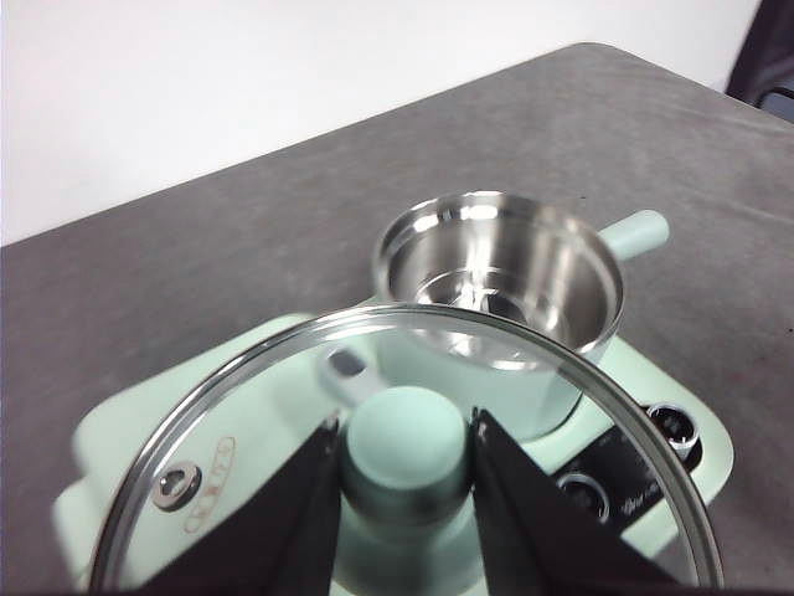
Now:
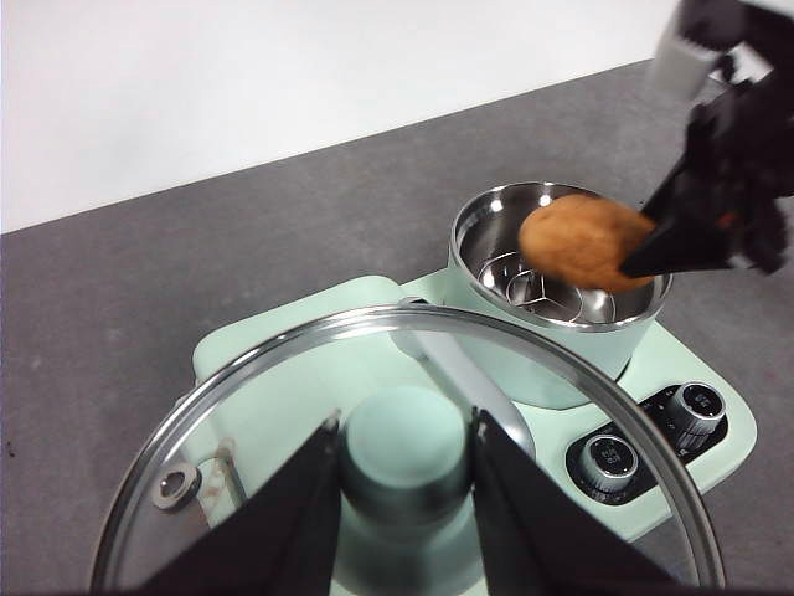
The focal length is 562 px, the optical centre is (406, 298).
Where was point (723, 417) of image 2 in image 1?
[697, 442]
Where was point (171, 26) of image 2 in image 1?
[36, 42]
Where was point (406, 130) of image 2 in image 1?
[329, 138]
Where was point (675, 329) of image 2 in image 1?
[634, 337]
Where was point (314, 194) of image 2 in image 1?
[229, 217]
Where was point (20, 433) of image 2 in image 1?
out of view
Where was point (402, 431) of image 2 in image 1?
moved
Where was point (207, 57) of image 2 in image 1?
[85, 74]
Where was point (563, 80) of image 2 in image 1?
[492, 71]
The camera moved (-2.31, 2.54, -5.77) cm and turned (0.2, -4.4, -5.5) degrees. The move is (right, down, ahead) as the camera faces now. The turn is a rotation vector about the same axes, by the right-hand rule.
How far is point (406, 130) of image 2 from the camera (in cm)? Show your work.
Match in image 1: (329, 138)
Lens distortion: small
Without the rotation = (329, 138) rotated by (-0.2, 4.4, 5.5) degrees = (388, 137)
Disparity in x = 388 - 406 = -18 px
Pixels from centre = 388 - 406 = -18 px
Depth = (focal length * move right - pixels from centre * move ahead) / disparity = (562 * (-2.31) - (-18) * (-5.77)) / (-18) = (-1298.22 - 103.86) / (-18) = -1402.08 / (-18) = 77.9 cm
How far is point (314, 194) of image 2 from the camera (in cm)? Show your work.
Match in image 1: (229, 217)
Lens distortion: small
Without the rotation = (229, 217) rotated by (-0.2, 4.4, 5.5) degrees = (284, 206)
Disparity in x = 284 - 314 = -30 px
Pixels from centre = 284 - 406 = -122 px
Depth = (focal length * move right - pixels from centre * move ahead) / disparity = (562 * (-2.31) - (-122) * (-5.77)) / (-30) = (-1298.22 - 703.94) / (-30) = -2002.16 / (-30) = 66.7 cm
